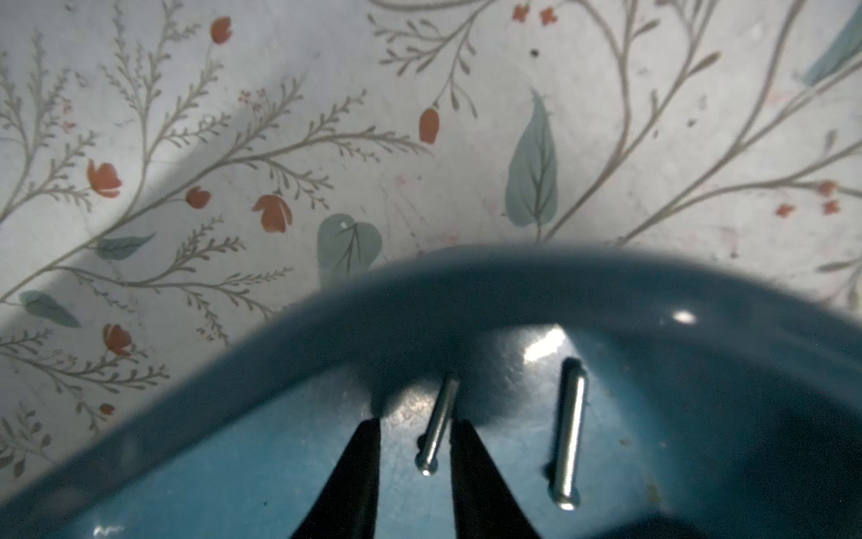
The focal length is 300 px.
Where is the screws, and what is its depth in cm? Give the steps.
Pixel: (438, 421)
Endpoints: (422, 473), (450, 375)
Apparent size = √((450 - 422)² + (473 - 375)²) = 102 px
True size ≈ 3.6 cm
Distance = focal length · true size / apparent size = 300 · 3.6 / 102 = 10.6 cm
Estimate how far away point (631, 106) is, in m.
0.079
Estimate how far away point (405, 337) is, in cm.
9.8
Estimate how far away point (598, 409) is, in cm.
9.6
